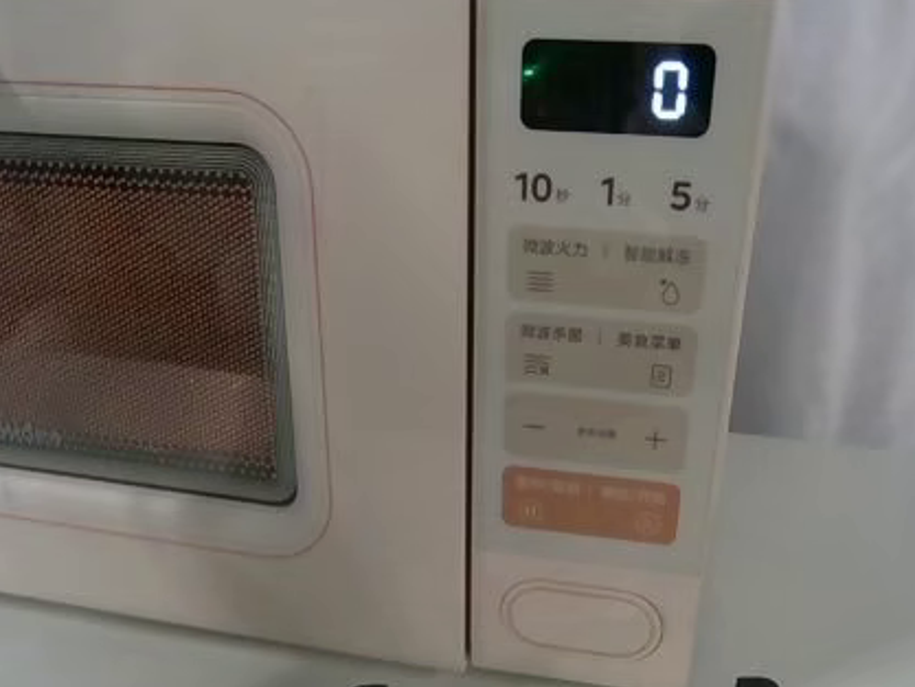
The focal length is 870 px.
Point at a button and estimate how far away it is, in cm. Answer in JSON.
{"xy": [582, 620], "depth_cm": 30.4}
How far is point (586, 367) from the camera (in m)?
0.268
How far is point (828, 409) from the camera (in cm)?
62.9
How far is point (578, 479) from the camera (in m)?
0.283
